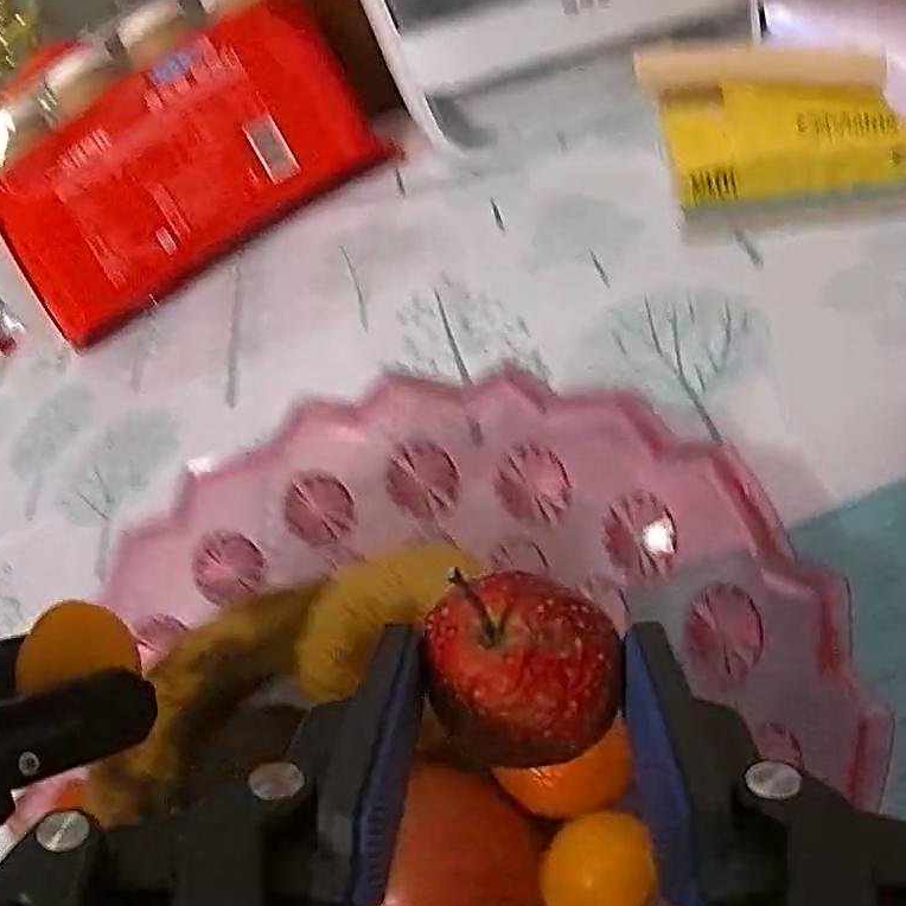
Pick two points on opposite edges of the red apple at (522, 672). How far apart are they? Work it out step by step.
True span: about 3.3 cm
Opposite edges: (522, 573), (522, 765)
Apparent span = 765 - 573 = 192 px
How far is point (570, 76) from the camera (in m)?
0.439
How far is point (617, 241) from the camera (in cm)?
39.2
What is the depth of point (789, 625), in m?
0.176
